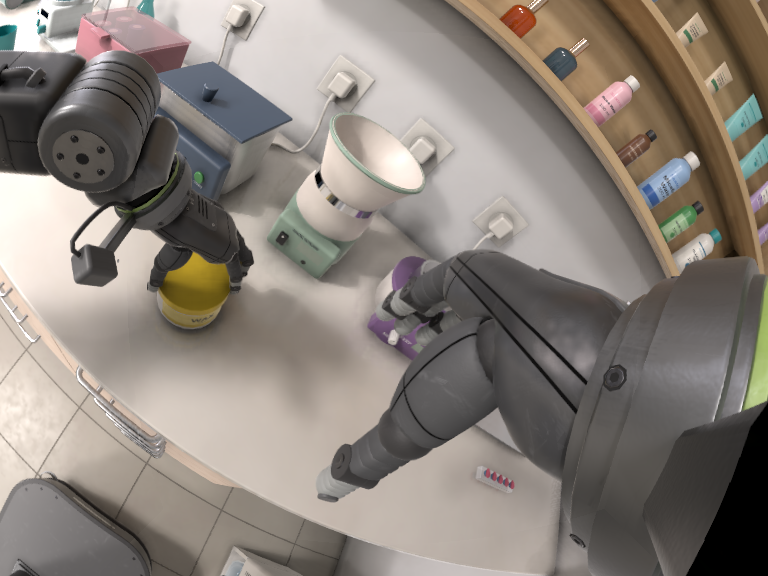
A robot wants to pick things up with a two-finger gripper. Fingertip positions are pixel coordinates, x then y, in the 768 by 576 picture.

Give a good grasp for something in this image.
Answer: [[483, 491], [497, 471]]

